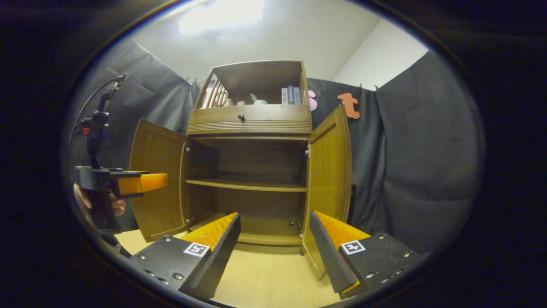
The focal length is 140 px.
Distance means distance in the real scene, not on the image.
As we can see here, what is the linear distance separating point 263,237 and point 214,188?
1.393ft

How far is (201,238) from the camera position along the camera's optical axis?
83mm

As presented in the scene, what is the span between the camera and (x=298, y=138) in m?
0.496

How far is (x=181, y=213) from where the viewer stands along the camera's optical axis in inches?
16.29

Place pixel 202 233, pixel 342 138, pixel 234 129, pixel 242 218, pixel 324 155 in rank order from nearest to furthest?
pixel 202 233 < pixel 342 138 < pixel 324 155 < pixel 234 129 < pixel 242 218

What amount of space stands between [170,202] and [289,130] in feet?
1.779

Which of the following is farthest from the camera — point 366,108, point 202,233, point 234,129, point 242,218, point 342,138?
point 366,108

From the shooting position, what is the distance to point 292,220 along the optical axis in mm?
630

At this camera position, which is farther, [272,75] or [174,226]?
[272,75]

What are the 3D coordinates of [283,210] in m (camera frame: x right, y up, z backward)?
(0.052, -0.322, -0.675)

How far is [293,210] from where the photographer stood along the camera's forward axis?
670 mm

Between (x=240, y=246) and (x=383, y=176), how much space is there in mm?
1031

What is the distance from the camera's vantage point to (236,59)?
1.475m

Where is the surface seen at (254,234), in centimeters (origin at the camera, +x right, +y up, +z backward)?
(-8.0, -35.3, -47.0)

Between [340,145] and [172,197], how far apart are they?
55.6 cm

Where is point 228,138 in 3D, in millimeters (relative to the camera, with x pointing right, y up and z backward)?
(-180, 82, -513)

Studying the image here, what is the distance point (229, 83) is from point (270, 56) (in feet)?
4.172

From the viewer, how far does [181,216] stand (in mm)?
411

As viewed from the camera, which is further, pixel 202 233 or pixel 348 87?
pixel 348 87

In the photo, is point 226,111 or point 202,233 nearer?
point 202,233

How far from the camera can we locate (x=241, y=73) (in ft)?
2.454

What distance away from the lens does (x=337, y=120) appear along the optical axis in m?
0.232

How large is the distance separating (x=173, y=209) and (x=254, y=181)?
1.472 feet
